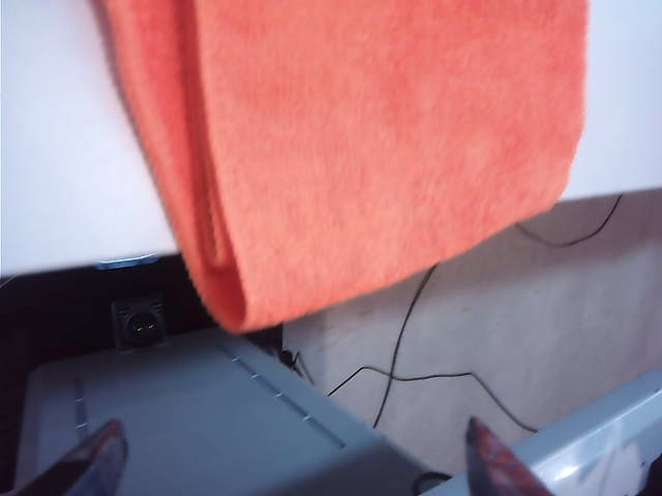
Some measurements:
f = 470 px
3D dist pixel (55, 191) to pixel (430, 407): 1.371 m.
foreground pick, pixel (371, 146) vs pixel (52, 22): Pixel (52, 22).
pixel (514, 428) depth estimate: 1.637 m.
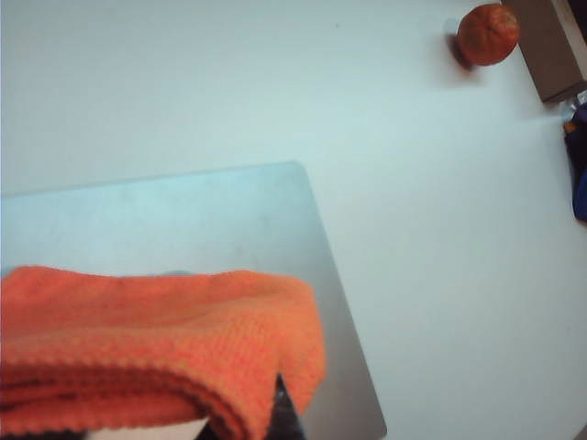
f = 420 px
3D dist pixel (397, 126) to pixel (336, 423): 0.319 m.
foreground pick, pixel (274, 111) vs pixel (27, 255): Pixel (27, 255).
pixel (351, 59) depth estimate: 0.466 m.
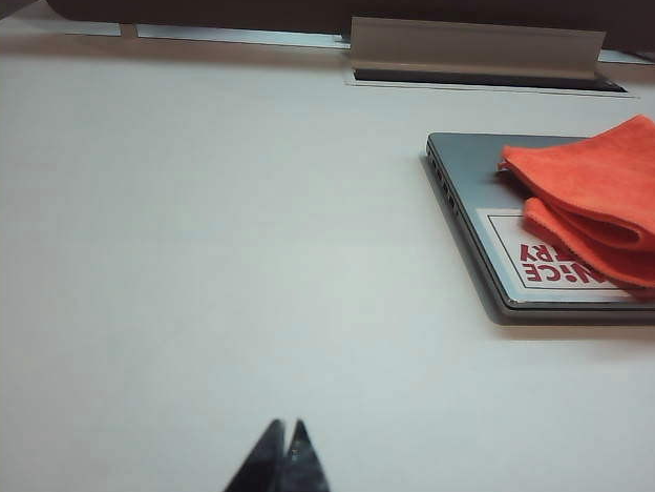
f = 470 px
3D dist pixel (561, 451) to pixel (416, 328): 0.095 m.
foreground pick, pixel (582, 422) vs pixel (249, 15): Pixel (582, 422).
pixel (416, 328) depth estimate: 0.282 m.
